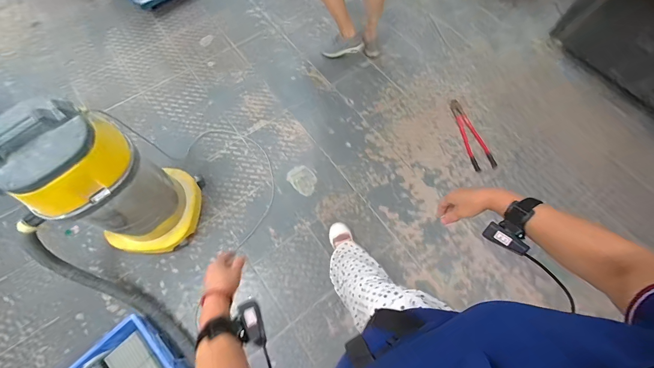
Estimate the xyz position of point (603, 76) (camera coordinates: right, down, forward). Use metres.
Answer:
(1.672, -0.652, 1.782)

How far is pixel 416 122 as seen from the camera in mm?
1691

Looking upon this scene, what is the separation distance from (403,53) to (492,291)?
1.467m

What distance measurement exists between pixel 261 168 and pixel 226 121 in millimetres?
364

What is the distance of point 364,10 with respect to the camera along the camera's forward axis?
1619 millimetres

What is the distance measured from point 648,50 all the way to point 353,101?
1.498 meters

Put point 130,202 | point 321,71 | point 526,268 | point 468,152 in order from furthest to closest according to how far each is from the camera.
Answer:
1. point 321,71
2. point 468,152
3. point 526,268
4. point 130,202

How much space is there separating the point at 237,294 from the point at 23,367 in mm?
862

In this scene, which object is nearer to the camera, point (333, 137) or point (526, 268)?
point (526, 268)

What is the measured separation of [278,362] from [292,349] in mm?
73

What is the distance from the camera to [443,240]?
1.421 metres

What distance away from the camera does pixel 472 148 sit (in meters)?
1.614

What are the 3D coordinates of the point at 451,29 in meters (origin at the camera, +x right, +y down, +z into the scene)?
(0.846, -1.049, 1.999)

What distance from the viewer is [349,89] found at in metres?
1.798

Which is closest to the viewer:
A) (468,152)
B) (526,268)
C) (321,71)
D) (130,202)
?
(130,202)

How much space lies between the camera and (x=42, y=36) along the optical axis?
190.5cm

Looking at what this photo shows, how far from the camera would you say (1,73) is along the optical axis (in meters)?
1.779

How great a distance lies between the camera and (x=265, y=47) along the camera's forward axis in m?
1.853

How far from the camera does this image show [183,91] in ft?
5.671

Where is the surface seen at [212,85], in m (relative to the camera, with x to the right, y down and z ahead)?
(-0.683, -0.589, 1.757)

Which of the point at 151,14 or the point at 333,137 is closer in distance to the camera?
the point at 333,137

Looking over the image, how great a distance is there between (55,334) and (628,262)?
183.0cm
